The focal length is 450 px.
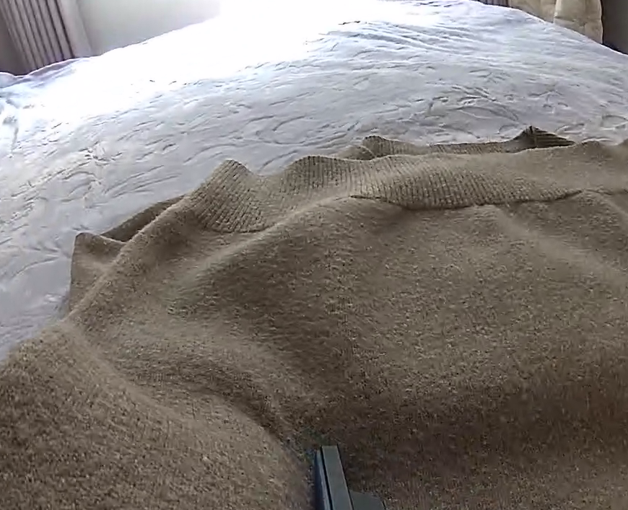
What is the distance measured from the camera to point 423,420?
11.2 centimetres

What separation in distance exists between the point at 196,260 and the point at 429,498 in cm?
13.8

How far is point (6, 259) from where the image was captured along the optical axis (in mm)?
280

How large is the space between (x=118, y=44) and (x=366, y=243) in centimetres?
197.3

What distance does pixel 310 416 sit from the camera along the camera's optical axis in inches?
4.73

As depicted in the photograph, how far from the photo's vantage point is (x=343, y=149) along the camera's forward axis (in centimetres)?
28.9

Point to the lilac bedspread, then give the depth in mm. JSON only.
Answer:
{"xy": [206, 91], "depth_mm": 521}

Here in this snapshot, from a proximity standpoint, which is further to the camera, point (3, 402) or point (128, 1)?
point (128, 1)

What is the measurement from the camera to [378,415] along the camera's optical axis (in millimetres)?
116

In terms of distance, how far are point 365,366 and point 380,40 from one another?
64.7 cm

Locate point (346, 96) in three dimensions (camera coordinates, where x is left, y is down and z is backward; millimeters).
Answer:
(-31, -149, -398)

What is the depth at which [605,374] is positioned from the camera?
0.365 feet

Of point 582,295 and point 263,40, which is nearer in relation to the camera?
point 582,295

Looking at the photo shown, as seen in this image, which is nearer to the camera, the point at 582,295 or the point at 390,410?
the point at 390,410

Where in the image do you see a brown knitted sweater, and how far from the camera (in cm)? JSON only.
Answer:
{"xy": [497, 345], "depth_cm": 12.8}

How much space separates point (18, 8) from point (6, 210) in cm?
181.1

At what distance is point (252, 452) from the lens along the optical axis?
0.11 m

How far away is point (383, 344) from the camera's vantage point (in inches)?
5.37

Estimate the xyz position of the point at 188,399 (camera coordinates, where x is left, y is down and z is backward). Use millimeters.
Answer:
(37, 42, -122)
